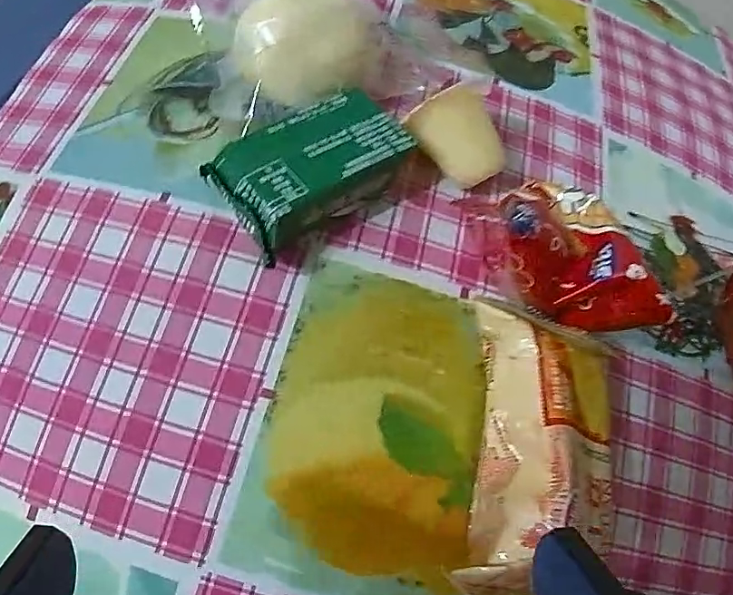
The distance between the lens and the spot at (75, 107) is 0.230 meters.
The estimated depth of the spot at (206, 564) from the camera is 0.156 meters.
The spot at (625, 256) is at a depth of 0.173 meters.
